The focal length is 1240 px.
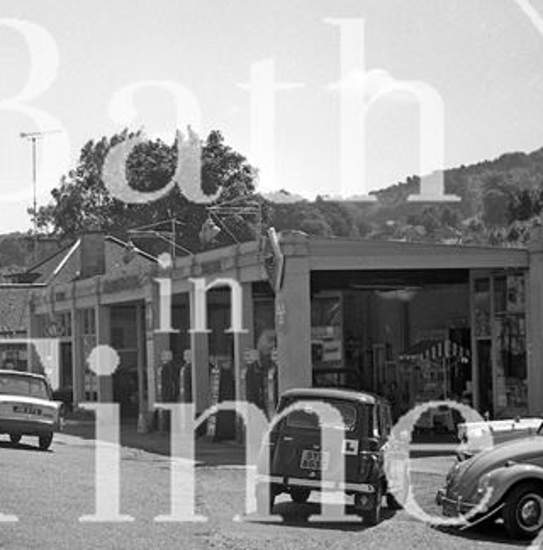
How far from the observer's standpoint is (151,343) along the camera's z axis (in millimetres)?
37208

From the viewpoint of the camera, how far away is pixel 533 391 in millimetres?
29400

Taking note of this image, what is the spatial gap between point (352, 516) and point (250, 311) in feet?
56.6

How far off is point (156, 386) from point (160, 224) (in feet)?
113

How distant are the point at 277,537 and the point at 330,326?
2237 centimetres

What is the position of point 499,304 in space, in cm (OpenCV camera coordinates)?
(565, 75, 3122)

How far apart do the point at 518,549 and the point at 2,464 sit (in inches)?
440

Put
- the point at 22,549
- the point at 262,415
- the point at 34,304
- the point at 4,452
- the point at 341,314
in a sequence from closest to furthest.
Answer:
the point at 22,549 → the point at 4,452 → the point at 262,415 → the point at 341,314 → the point at 34,304

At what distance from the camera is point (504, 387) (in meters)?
31.3

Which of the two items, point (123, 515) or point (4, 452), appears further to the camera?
point (4, 452)

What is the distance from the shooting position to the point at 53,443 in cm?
3171

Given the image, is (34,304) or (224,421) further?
(34,304)

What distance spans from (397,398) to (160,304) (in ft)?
26.0

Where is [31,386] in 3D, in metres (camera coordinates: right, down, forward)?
(-5.92, 2.74, 30.33)

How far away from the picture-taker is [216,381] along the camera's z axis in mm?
36250

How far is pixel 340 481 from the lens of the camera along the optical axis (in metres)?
16.6

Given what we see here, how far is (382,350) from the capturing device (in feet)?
129

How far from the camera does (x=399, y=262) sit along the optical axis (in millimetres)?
29066

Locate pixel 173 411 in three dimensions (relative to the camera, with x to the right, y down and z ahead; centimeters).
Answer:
(-283, 396, 3580)

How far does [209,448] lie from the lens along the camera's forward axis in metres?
30.3

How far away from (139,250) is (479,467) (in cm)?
4264

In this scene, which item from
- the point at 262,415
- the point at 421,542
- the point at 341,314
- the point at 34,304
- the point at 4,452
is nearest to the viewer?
the point at 421,542
